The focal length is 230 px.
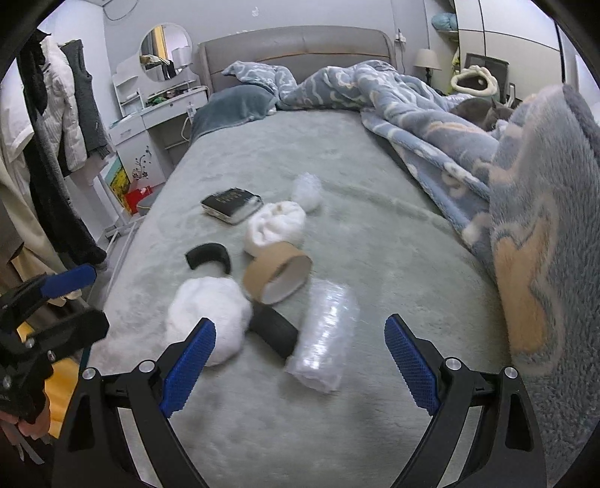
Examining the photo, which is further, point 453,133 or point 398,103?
point 398,103

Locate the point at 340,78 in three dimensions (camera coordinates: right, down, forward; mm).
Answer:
(151, -647, 666)

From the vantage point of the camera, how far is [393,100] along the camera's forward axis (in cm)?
43.0

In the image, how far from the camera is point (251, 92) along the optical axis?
0.848 meters

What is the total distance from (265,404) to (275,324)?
5.5 cm

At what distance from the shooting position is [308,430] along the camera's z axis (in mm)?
107

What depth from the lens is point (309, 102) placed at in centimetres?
81.9

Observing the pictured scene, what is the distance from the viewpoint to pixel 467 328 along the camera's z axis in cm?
13.3

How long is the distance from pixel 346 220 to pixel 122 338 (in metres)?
0.272

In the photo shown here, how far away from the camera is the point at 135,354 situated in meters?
0.152

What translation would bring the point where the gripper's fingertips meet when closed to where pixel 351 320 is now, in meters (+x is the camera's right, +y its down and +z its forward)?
(0.031, 0.004, 0.004)

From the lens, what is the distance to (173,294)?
202 mm

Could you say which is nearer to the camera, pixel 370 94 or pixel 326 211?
pixel 326 211

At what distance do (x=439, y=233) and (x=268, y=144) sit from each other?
0.436 meters

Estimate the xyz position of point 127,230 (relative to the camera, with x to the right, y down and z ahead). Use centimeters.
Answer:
(-109.2, -14.1, 116.3)

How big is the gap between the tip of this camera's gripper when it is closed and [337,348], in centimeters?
2.8

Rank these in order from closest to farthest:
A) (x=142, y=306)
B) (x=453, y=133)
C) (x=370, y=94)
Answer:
(x=142, y=306) < (x=453, y=133) < (x=370, y=94)

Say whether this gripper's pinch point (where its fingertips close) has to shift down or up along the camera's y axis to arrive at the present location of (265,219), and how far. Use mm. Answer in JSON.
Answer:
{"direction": "up", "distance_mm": 66}

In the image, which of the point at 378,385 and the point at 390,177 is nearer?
the point at 378,385

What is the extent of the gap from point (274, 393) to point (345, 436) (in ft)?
0.175

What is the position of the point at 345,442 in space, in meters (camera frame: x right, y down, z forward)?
(0.026, 0.109, 0.098)

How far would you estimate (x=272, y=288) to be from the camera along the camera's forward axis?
194 mm

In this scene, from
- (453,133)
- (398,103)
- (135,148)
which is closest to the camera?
(453,133)

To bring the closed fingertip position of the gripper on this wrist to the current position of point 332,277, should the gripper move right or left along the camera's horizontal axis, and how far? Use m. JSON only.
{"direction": "right", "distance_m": 0.027}

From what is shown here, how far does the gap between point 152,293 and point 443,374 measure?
25.3 cm

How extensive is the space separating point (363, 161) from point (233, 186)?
0.229m

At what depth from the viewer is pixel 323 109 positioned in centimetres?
82.8
